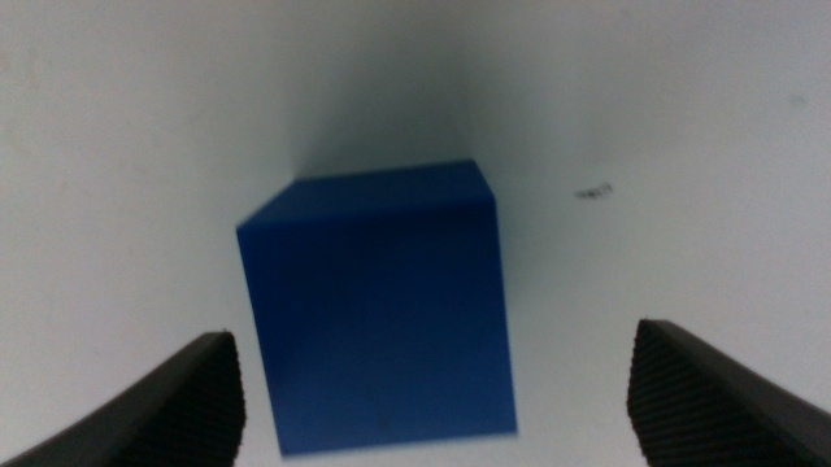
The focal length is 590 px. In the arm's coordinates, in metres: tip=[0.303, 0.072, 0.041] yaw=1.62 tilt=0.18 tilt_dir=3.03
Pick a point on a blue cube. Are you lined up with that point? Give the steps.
Blue cube: at (378, 311)
Spot straight below the gripper: (440, 377)
Gap right in the image ≈ -0.013 m
Gap up in the image ≈ 0.016 m
Image right, in the arm's axes = (cos(yaw), sin(yaw)) = (cos(1.62), sin(1.62)) = (-0.049, 0.999)
Image up, in the arm's axes = (-sin(yaw), cos(yaw)) = (-0.999, -0.049)
Move = gap right × image right + gap up × image up = -0.013 × (-0.049, 0.999) + 0.016 × (-0.999, -0.049) = (-0.015, -0.014) m
Target = tip + move = (0.303, 0.072) + (-0.015, -0.014) = (0.288, 0.058) m
Length of the move = √((-0.015)² + (-0.014)²) = 0.021 m
Lined up (within 0.02 m)? 0.021 ≥ 0.02, so no
